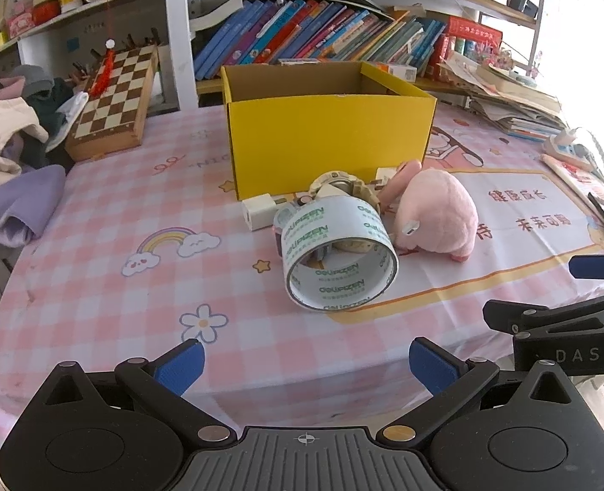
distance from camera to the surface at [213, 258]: 28.9 centimeters
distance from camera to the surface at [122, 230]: 31.8 centimeters
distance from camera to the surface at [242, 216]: 33.3 centimeters
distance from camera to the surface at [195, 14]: 65.4 centimeters
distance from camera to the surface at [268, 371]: 20.9 centimeters
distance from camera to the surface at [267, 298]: 25.6 centimeters
